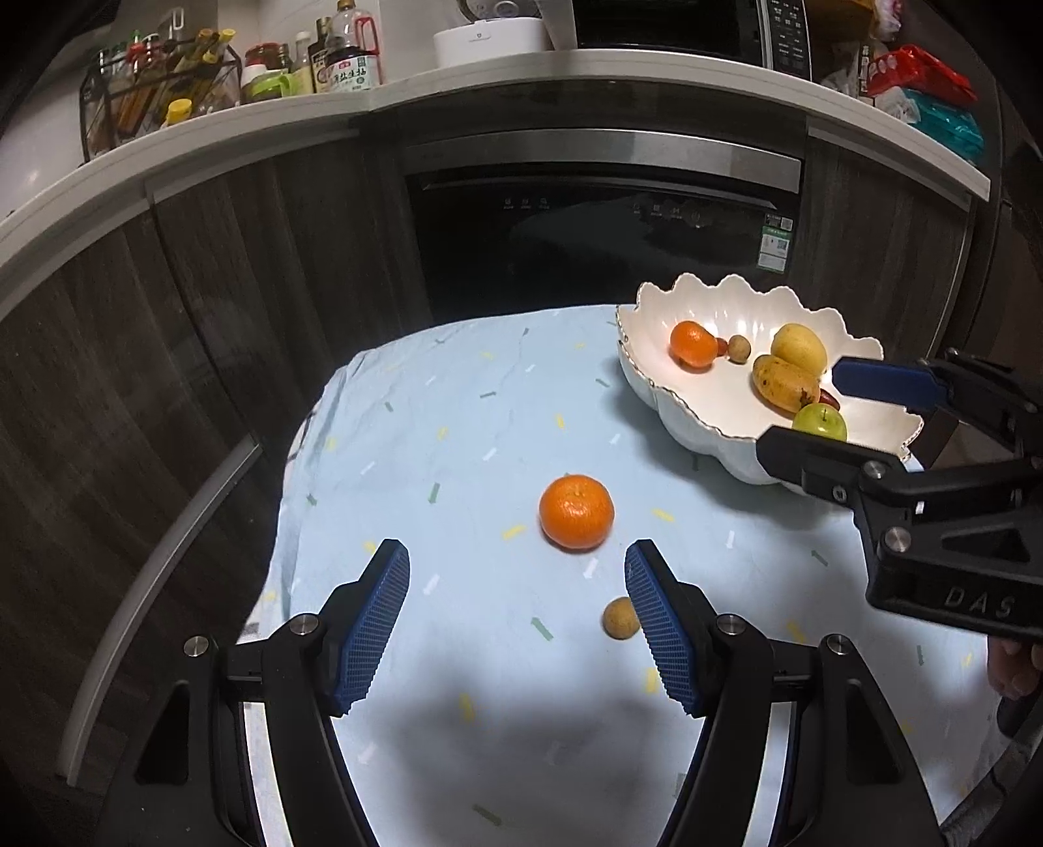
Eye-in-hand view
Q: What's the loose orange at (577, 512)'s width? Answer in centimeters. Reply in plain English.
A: For the loose orange at (577, 512), the width is 4.5 cm.
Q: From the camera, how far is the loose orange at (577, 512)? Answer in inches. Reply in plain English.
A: From where the picture was taken, the loose orange at (577, 512) is about 8.7 in away.
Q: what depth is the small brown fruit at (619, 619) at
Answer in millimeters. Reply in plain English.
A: The range from the camera to the small brown fruit at (619, 619) is 188 mm.
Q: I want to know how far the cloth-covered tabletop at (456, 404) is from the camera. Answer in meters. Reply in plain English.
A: In this image, the depth of the cloth-covered tabletop at (456, 404) is roughly 0.342 m.
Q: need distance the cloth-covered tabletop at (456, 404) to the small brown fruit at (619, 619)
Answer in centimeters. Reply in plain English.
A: A string stretched from the cloth-covered tabletop at (456, 404) to the small brown fruit at (619, 619) would measure 22.4 cm.
